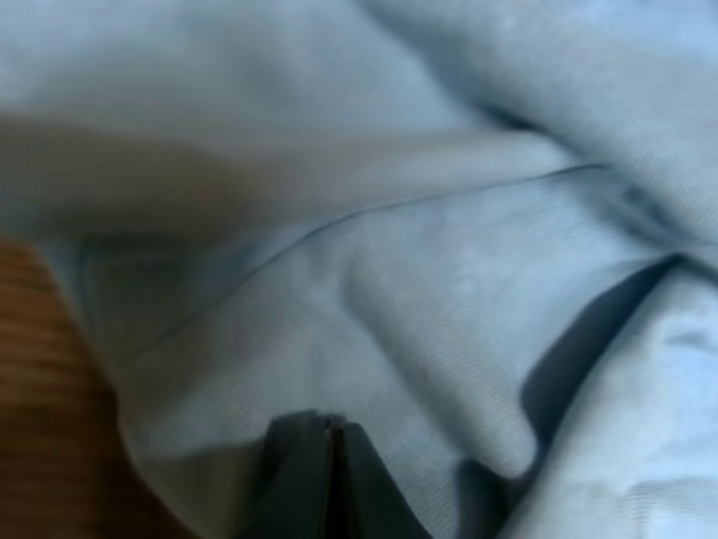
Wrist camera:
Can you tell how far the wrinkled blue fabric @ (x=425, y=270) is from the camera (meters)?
around 0.101 m
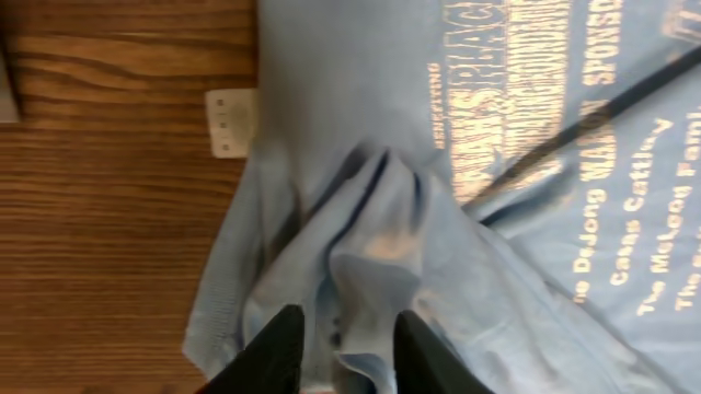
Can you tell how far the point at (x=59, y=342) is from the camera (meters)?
around 0.167 m
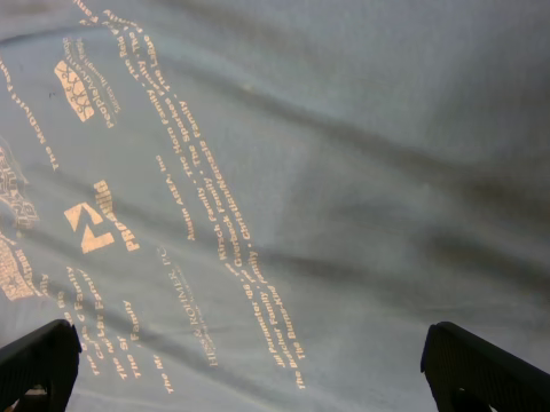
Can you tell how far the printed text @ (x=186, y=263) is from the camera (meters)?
around 0.236 m
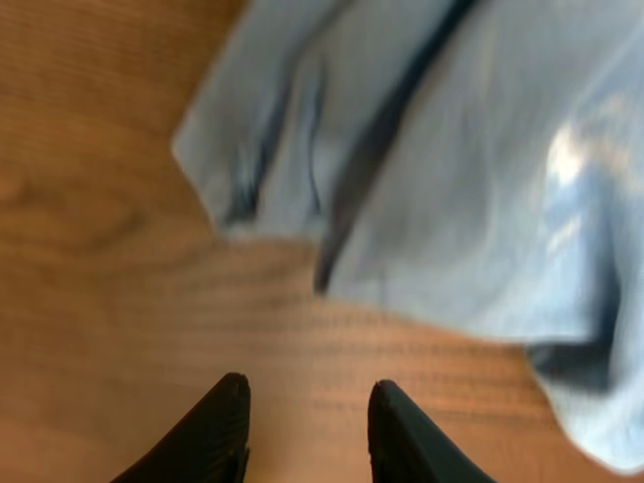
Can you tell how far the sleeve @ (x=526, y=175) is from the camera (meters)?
around 0.098 m
